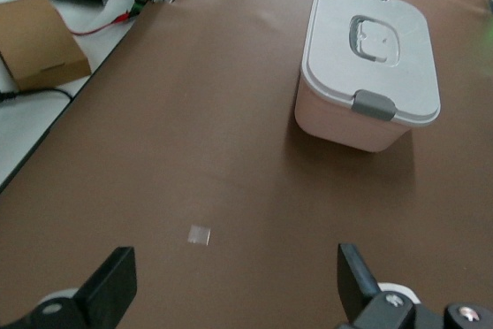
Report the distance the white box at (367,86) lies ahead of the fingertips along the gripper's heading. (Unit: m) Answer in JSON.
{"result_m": 0.378}
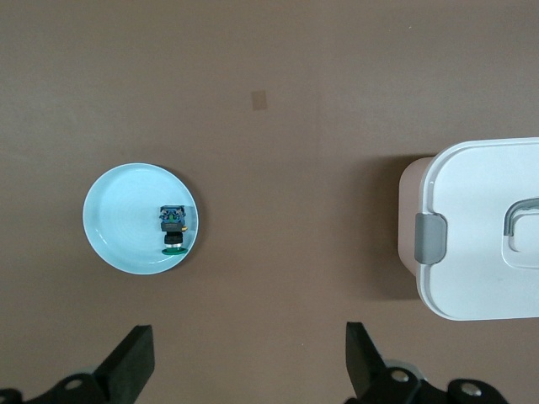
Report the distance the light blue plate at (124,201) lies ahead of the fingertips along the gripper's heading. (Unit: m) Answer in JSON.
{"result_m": 0.374}
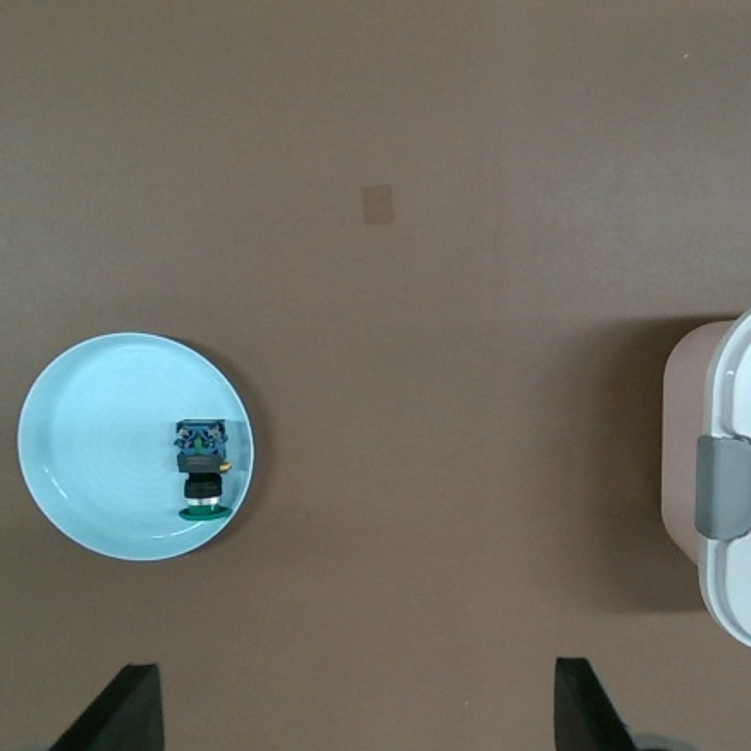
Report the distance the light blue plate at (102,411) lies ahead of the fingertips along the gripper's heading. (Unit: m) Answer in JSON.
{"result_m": 0.373}
